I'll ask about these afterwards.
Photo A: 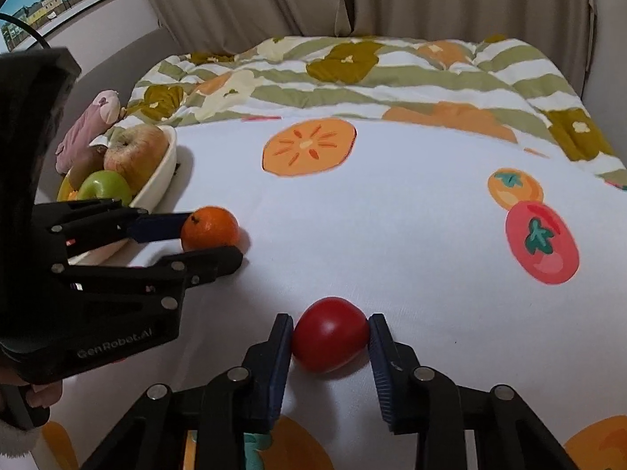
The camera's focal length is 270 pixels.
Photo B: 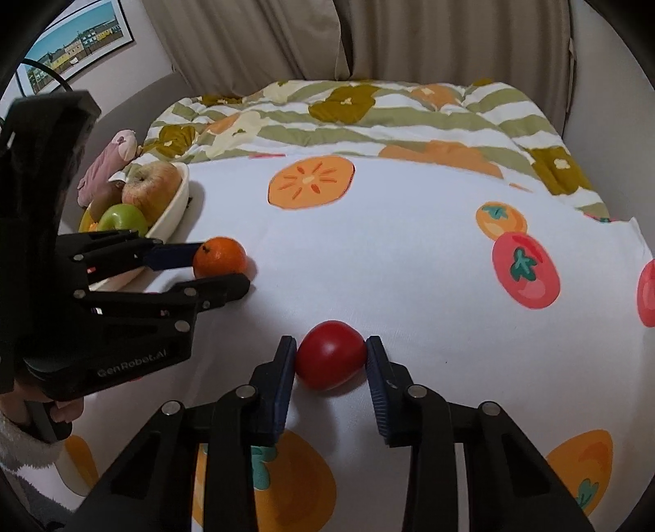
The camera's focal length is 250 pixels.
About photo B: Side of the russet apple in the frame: left.
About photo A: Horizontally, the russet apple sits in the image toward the left.
